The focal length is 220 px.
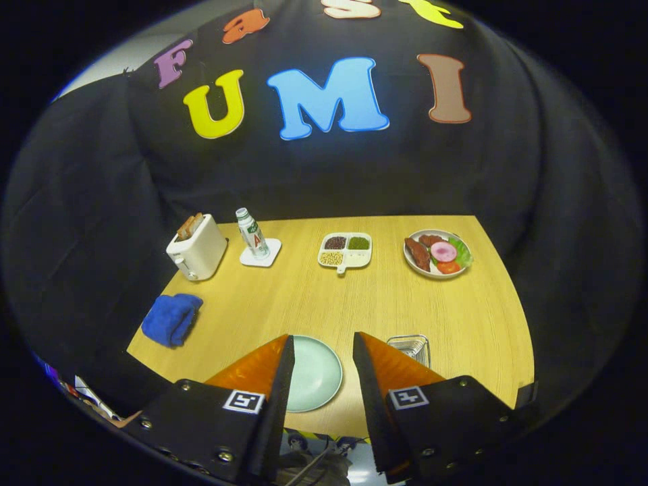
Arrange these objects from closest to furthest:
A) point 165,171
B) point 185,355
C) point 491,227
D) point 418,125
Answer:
point 185,355, point 418,125, point 491,227, point 165,171

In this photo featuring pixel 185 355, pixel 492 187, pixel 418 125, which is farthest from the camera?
pixel 492 187

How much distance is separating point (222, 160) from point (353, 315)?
811mm

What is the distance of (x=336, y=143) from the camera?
64.2cm

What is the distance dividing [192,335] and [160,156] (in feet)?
3.296

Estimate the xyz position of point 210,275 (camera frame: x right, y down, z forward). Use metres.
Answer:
(-0.391, 0.124, 0.688)

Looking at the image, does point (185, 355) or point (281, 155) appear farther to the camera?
point (281, 155)

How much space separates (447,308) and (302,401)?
403 mm

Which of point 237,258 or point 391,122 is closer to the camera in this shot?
point 391,122

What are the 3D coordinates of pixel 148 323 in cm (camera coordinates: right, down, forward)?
(-53.3, 27.4, 46.8)

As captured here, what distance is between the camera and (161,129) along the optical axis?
2.333ft

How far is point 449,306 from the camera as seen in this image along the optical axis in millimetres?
453

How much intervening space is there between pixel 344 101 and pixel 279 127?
241mm

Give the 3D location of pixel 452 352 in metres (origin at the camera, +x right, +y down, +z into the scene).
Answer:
(0.275, 0.261, 0.354)

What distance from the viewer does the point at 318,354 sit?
1.362ft

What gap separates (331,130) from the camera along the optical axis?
2.010 feet

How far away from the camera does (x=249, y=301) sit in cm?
58.4

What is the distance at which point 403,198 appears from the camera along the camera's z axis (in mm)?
721

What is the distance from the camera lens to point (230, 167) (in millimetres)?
796

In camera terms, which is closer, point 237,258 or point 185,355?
point 185,355

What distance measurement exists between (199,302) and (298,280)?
323 mm

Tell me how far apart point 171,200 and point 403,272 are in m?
1.234

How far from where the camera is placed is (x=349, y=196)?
0.769 meters
